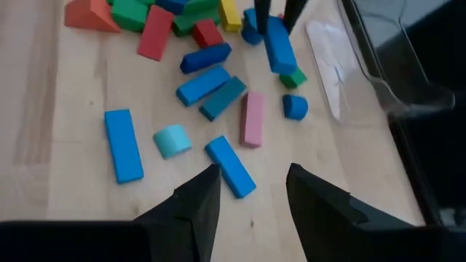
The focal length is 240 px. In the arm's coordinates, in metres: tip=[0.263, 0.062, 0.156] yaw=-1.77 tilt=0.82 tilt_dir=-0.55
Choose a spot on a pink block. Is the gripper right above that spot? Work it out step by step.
Pink block: pixel (253, 99)
Going straight down, the gripper lands at: (190, 205)
Offset right in the image ~ 0.074 m
Offset up in the image ~ 0.143 m
Image right, in the arm's axes = (cos(yaw), sin(yaw)) = (cos(-1.77), sin(-1.77)) = (-0.198, -0.980)
Image up, in the arm's axes = (-sin(yaw), cos(yaw)) = (0.980, -0.198)
Move = offset right * image right + offset up * image up = 0.074 * (-0.198, -0.980) + 0.143 * (0.980, -0.198) = (0.125, -0.101) m
Goal = tip + move = (0.263, 0.062) + (0.125, -0.101) = (0.388, -0.039) m
Length of the move = sqrt(0.125**2 + (-0.101)**2) = 0.161 m
Lined up (within 0.02 m)? 0.161 >= 0.02, so no
